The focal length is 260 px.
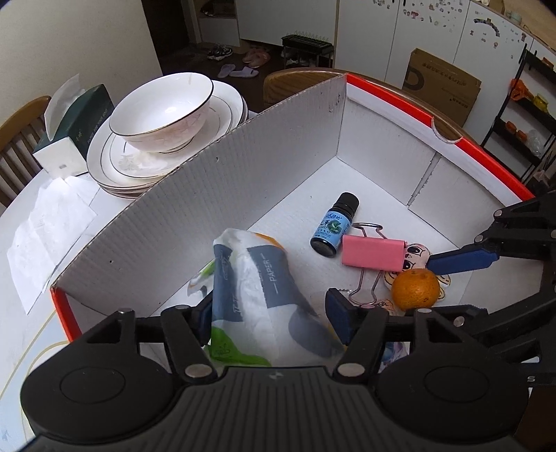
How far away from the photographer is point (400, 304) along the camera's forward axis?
16.4 centimetres

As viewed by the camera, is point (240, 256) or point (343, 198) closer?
point (240, 256)

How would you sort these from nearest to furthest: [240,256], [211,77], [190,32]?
[240,256] < [211,77] < [190,32]

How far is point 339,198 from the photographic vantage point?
232 mm

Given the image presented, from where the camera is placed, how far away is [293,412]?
46 mm

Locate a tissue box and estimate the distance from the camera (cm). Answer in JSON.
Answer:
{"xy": [72, 136], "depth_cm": 25.0}

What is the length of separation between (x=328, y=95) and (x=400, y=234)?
14.7 centimetres

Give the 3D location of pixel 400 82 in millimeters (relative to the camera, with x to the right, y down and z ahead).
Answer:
(827, -984, 1371)

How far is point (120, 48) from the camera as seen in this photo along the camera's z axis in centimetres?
72.4

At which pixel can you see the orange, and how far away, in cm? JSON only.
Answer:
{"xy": [415, 289], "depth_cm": 15.7}

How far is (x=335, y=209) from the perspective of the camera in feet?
0.731

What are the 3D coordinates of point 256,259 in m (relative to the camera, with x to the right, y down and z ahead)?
(-0.009, 0.014, 0.130)

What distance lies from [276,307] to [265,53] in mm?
2438

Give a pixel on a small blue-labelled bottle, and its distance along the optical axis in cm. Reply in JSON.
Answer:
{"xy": [333, 226], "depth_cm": 21.2}

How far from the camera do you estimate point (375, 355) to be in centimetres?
6.5

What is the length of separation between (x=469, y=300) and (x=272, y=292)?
20.8 cm

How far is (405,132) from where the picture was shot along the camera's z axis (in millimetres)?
192

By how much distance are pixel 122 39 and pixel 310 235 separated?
3.694ft

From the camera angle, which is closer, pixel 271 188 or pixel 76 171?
pixel 271 188

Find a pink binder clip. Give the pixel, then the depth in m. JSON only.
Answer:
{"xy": [374, 251], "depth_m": 0.191}

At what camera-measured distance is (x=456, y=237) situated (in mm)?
214
